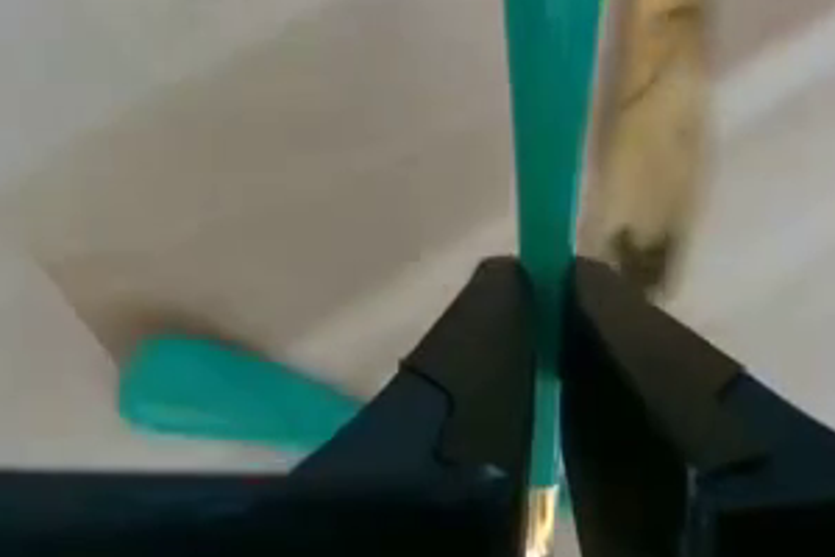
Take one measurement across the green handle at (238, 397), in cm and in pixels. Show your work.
Physical size ≈ 1.5 cm
Edges: (233, 437), (245, 351)
Size in the image = √((245 − 233)² + (437 − 351)²) = 87 px
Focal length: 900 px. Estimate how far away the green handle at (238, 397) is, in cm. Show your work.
Depth = focal length × physical size ÷ size in the image = 900 × 1.5 ÷ 87 = 15.5 cm
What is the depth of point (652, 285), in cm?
17.0
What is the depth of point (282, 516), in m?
0.034
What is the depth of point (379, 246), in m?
0.154
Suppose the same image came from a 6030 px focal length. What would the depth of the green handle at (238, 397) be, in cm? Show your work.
Depth = focal length × physical size ÷ size in the image = 6030 × 1.5 ÷ 87 = 104.0 cm
